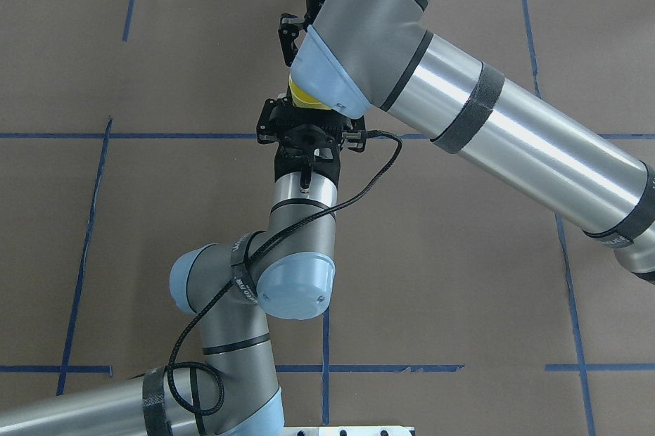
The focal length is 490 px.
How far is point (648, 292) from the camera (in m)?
0.801
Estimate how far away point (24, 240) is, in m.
0.822
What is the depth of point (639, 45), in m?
0.975
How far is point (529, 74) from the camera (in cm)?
94.7
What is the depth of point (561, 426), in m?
0.730
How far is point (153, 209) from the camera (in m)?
0.849
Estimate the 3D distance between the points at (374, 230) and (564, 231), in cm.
32.3
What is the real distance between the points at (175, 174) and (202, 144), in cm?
7.2
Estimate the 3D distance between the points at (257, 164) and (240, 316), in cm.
39.4
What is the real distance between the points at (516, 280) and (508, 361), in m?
0.128
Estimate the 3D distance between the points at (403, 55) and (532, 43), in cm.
70.6
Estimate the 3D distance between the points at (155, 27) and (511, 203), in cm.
75.9
